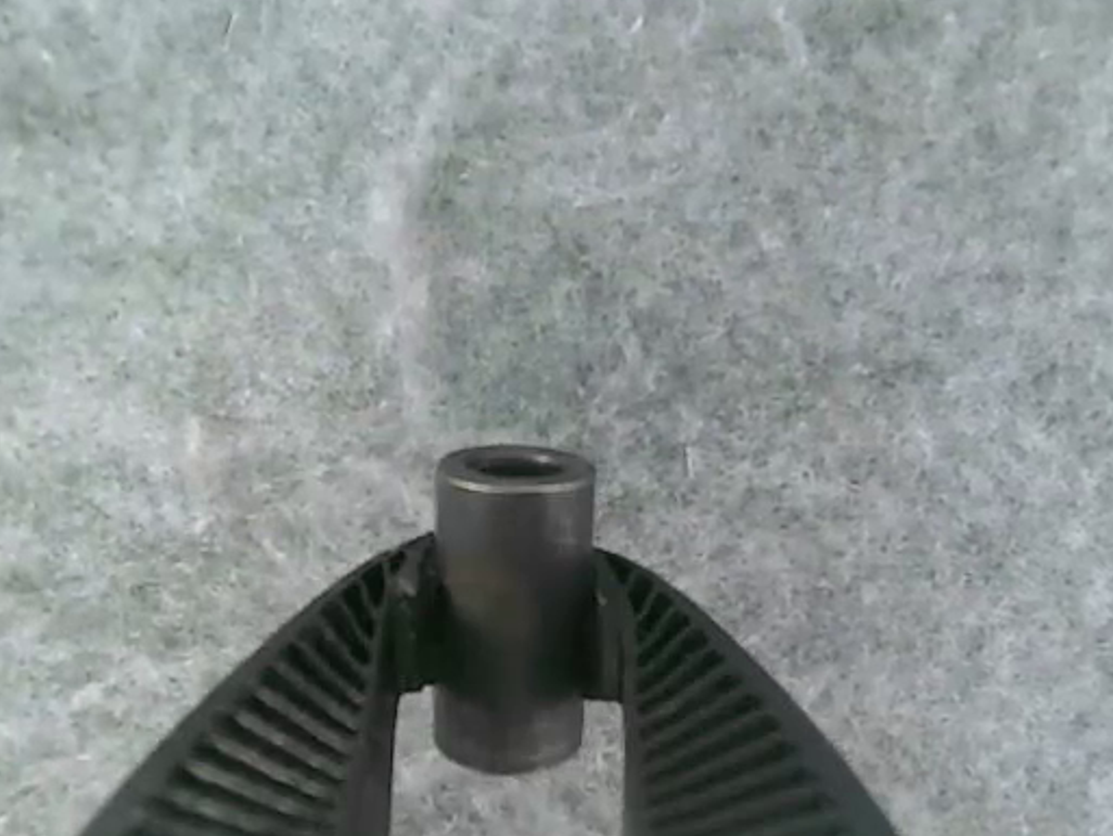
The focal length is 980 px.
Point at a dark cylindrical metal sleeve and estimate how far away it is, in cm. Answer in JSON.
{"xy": [515, 507], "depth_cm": 11.6}
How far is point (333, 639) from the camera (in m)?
0.11
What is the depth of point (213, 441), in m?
0.16
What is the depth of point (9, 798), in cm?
15.6
